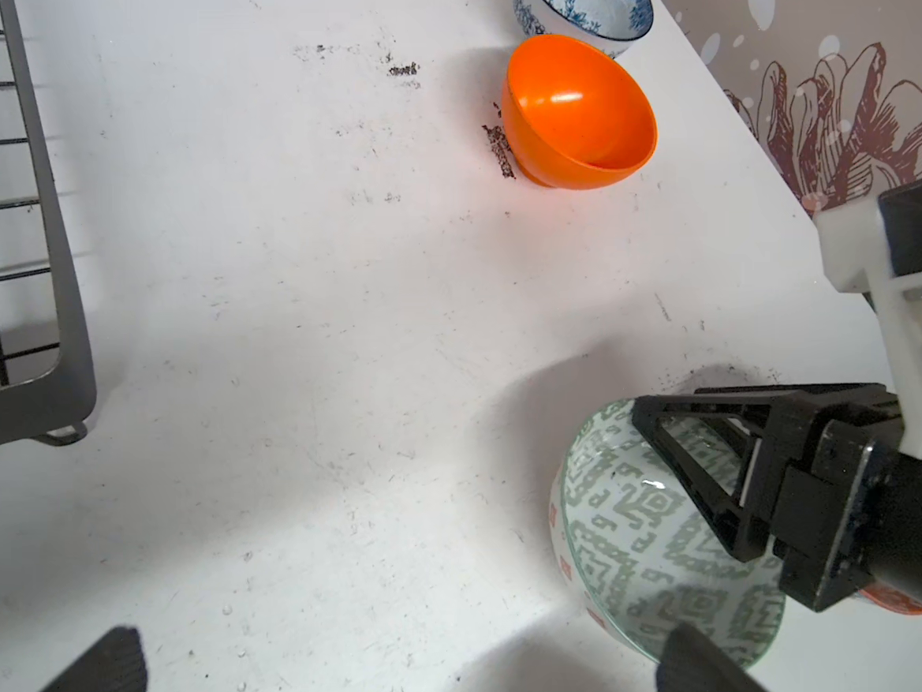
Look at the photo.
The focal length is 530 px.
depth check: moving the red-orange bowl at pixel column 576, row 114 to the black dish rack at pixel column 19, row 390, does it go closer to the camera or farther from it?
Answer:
Closer
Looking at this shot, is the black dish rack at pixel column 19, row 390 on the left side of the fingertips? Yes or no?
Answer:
Yes
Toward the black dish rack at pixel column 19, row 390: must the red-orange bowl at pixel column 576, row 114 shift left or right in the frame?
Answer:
Left
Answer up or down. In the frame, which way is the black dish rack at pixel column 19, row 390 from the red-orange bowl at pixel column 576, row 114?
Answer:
Down
